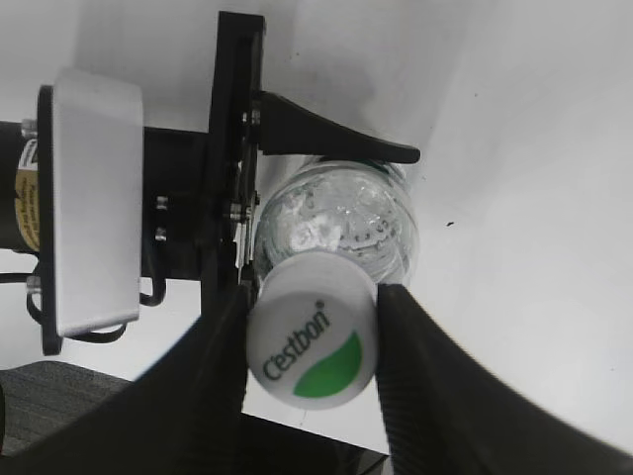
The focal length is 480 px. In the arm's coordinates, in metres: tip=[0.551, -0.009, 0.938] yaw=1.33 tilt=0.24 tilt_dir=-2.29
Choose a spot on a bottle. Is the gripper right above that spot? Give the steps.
Bottle: at (337, 235)
Where the gripper would land: (314, 320)
Offset right in the image ≈ -0.001 m
Offset up in the image ≈ 0.006 m
Image right, in the arm's axes = (cos(yaw), sin(yaw)) = (cos(1.33), sin(1.33)) = (0.238, 0.971)
Image up, in the arm's axes = (-sin(yaw), cos(yaw)) = (-0.971, 0.238)
Move = offset right * image right + offset up * image up = -0.001 * (0.238, 0.971) + 0.006 * (-0.971, 0.238) = (-0.006, 0.000) m
Target = tip + move = (0.551, -0.009) + (-0.006, 0.000) = (0.545, -0.009) m
Length of the move = sqrt((-0.006)^2 + 0.000^2) = 0.006 m
Lined up (within 0.02 m)? 0.006 < 0.02, so yes
